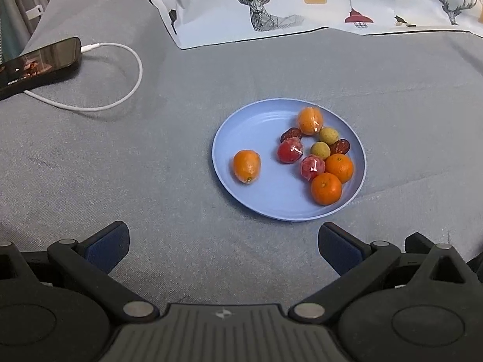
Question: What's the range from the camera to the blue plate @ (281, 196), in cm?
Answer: Around 33.6 cm.

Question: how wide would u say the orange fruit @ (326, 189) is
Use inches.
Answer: Around 1.4 in.

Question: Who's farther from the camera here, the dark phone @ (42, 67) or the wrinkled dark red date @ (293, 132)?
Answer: The wrinkled dark red date.

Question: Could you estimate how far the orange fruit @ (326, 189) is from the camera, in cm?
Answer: Around 30.9 cm.

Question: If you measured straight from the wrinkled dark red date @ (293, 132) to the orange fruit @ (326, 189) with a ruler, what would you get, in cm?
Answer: Around 10.0 cm.

